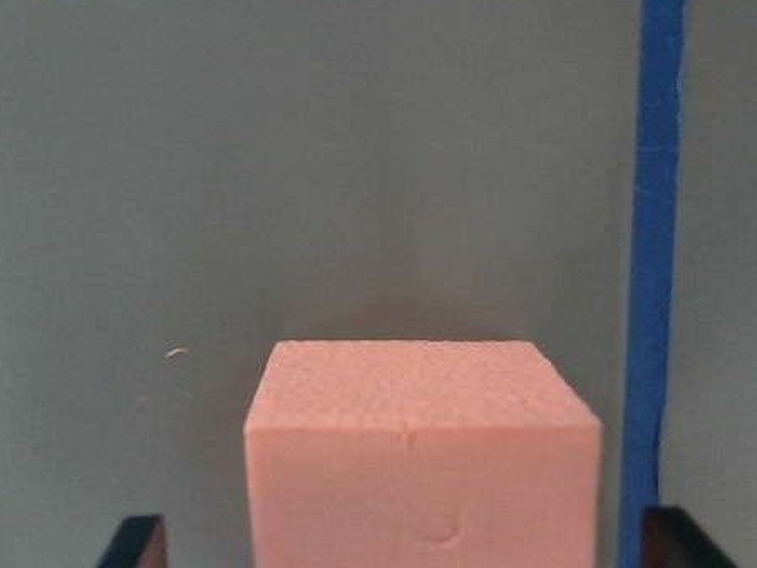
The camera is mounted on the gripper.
Measured from the fingertips in the gripper frame, the orange block seen at [424, 473] lies 0.002 meters right, 0.025 meters up and 0.032 meters back.
